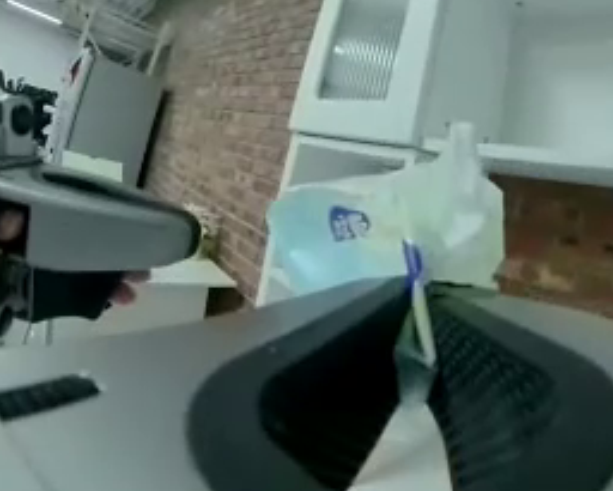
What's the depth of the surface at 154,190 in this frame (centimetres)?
Roughly 231 cm.
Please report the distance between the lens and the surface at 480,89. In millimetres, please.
Roughly 494 mm.
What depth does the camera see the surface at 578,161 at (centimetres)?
Roughly 28 cm.
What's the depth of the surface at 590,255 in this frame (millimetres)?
Roughly 518 mm.
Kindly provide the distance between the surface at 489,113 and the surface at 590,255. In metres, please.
Roughly 0.31 m.
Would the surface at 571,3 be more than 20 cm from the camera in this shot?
Yes.
